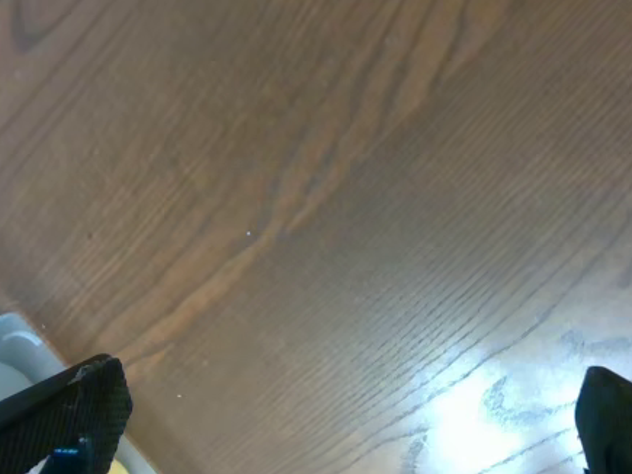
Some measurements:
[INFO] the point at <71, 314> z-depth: 42.2 cm
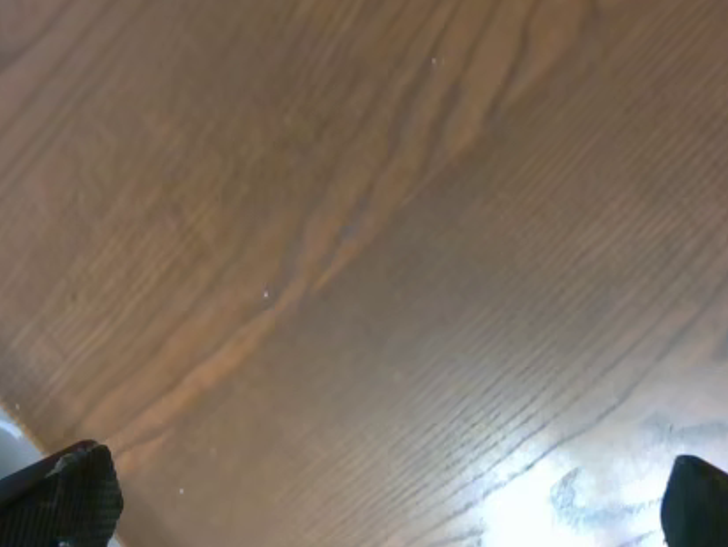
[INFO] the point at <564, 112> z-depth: 29.8 cm
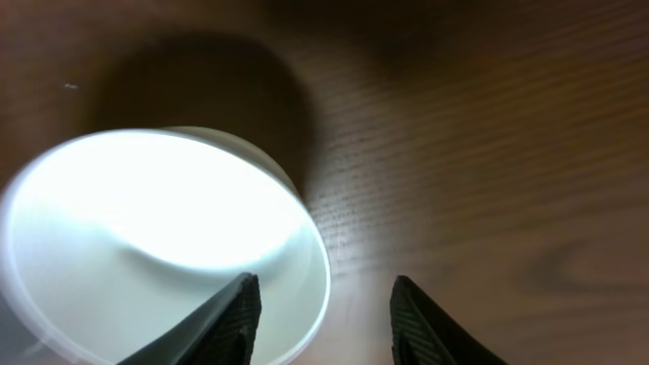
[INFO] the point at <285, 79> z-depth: 13.4 cm
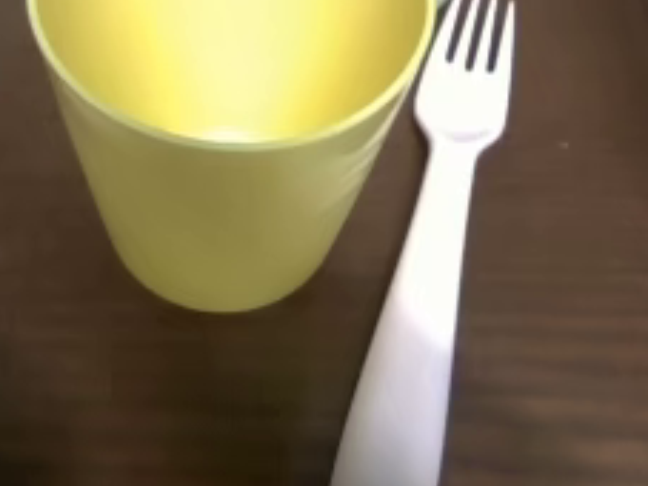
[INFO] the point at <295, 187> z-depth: 16.8 cm
